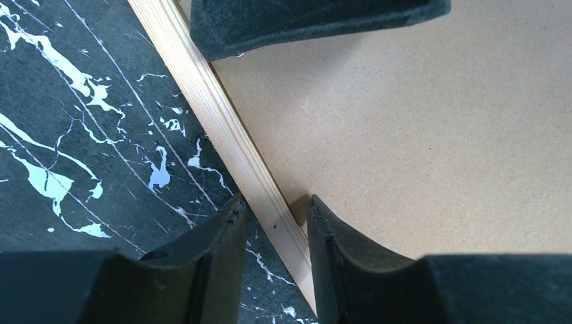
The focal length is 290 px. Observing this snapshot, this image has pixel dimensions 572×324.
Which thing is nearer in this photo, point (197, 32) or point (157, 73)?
point (197, 32)

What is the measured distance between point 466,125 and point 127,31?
0.588 ft

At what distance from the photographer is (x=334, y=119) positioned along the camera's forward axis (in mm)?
147

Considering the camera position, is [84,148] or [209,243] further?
[84,148]

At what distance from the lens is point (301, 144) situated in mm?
146

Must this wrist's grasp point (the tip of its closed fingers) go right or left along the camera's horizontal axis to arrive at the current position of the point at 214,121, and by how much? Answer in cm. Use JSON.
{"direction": "left", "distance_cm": 2.8}

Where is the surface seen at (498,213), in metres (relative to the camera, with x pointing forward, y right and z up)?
(0.179, 0.136, -0.030)

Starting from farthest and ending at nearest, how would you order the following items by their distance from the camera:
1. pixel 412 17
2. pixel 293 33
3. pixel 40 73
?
pixel 40 73 → pixel 293 33 → pixel 412 17

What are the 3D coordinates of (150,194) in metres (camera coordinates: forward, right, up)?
(0.144, -0.064, -0.014)

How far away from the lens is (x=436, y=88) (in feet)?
0.504

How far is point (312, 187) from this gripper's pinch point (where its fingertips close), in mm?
20

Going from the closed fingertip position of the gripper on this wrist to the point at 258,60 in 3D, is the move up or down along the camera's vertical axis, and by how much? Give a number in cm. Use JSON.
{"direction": "up", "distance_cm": 6.6}

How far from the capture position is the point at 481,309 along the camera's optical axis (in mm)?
29

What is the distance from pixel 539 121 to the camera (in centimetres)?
17.0

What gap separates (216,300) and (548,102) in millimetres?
210

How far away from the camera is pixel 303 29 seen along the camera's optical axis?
0.260 feet

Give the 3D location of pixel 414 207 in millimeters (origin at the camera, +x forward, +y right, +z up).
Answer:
(167, 77, -25)

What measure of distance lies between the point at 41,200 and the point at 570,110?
29.3cm

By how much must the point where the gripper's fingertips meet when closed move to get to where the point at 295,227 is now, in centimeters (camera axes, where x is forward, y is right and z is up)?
(0.4, 1.0, -1.5)

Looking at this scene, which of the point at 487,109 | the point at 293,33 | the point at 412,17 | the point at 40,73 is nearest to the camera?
the point at 412,17

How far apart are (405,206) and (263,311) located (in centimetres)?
10.3

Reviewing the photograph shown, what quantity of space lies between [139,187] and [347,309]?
4.64 inches

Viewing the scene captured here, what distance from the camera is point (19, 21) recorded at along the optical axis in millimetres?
120

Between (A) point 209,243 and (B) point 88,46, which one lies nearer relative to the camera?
(A) point 209,243

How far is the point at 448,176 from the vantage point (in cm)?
16.7

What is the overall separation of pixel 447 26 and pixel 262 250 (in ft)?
0.501

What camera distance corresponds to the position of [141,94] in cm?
13.4
